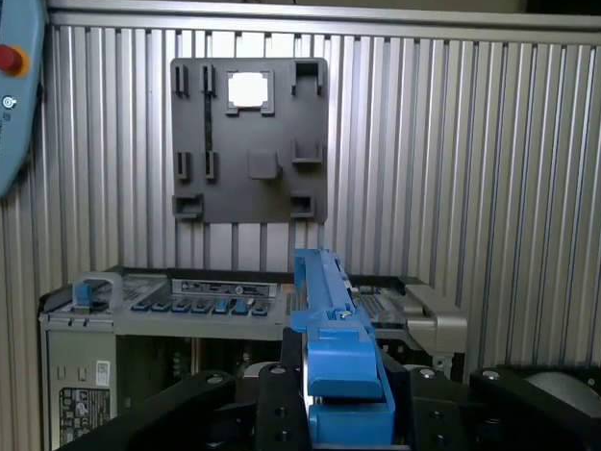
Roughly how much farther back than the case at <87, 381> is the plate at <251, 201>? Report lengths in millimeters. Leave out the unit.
145
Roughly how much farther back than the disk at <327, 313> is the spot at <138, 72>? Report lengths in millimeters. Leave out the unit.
366
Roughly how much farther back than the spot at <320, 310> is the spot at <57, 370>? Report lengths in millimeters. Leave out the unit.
222
